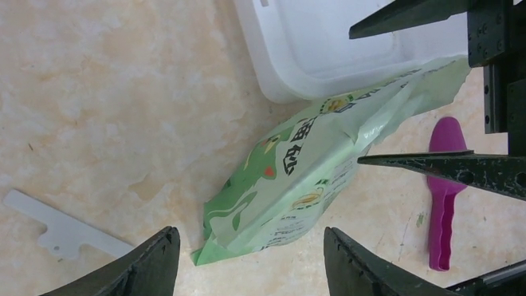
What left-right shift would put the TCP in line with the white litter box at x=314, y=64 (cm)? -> Roughly 8.6cm to the right.
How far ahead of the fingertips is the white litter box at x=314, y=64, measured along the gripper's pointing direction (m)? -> 0.355m.
